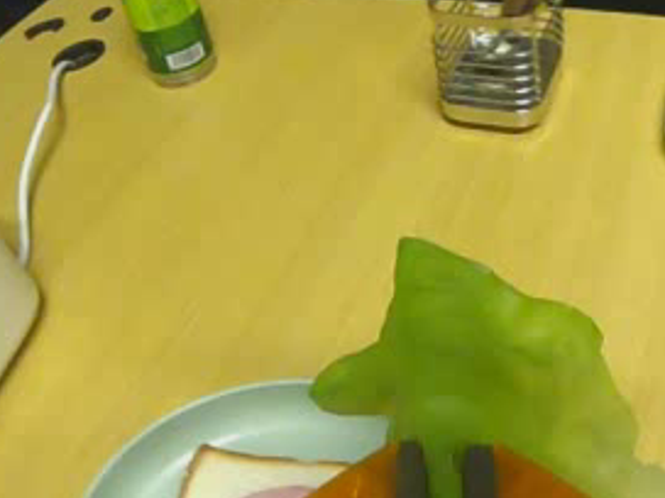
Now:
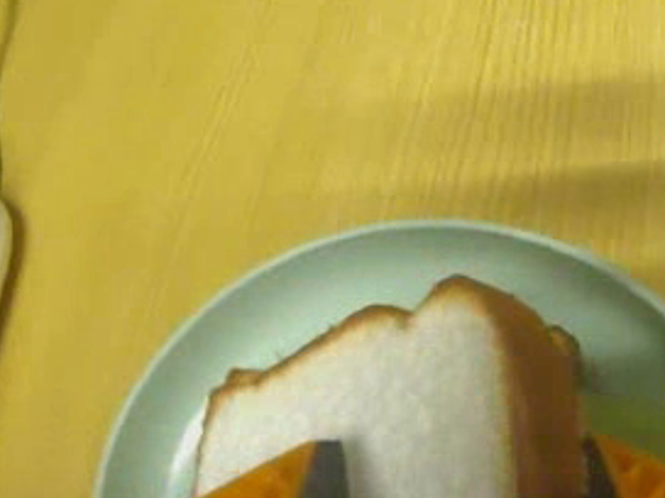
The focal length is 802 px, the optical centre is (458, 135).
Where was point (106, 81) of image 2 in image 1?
[130, 218]
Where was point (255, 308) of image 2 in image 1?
[225, 413]
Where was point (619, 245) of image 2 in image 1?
hidden
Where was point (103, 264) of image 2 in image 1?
[102, 356]
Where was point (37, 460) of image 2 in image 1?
[12, 477]
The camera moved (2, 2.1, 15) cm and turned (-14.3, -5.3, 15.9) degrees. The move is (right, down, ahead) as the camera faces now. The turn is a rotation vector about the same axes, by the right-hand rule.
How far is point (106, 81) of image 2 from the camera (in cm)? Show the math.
Same point in image 1: (130, 218)
Lens distortion: too large to triangulate
Depth ≈ 41.1 cm
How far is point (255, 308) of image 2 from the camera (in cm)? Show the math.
Same point in image 1: (225, 413)
Lens distortion: too large to triangulate
Depth ≈ 24.5 cm
